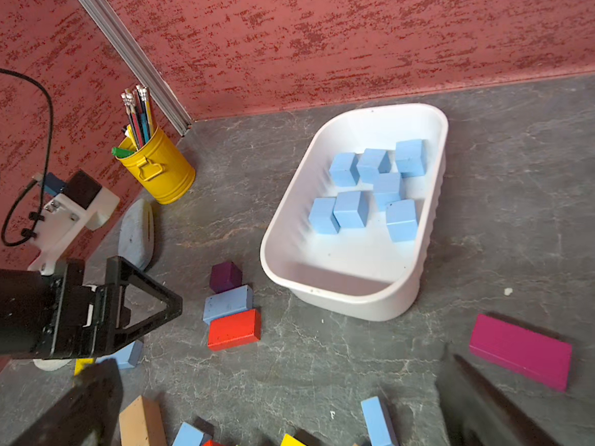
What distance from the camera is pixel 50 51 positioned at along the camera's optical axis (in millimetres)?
603

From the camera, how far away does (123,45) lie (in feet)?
2.279

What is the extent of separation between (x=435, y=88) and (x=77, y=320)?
537mm

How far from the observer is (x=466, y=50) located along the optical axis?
1.522 feet

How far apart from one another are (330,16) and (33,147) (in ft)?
1.899

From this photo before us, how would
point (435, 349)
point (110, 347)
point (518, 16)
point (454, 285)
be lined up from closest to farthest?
1. point (110, 347)
2. point (435, 349)
3. point (454, 285)
4. point (518, 16)

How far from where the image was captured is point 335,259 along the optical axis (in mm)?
412

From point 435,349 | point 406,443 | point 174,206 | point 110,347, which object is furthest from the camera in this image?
point 174,206

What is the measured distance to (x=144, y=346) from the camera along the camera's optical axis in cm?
45.5

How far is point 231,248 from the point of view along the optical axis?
1.626ft

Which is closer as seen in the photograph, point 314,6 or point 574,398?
point 574,398

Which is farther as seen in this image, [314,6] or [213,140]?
[213,140]

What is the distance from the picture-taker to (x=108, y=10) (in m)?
0.653

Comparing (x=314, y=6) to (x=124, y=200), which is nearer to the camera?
(x=314, y=6)

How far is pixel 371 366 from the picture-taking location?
32.9 cm

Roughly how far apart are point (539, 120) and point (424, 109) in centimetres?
13.1

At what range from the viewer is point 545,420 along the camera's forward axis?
0.264 m

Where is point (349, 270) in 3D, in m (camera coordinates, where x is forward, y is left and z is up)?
(0.394, -0.056, -0.047)

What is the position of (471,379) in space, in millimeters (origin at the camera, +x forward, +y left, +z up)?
(89, -41, -34)

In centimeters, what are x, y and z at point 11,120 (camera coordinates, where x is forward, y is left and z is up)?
(57.0, 51.4, 17.2)

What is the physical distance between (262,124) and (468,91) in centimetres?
36.1

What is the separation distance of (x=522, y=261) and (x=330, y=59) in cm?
39.1

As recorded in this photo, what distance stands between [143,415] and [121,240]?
0.296 m
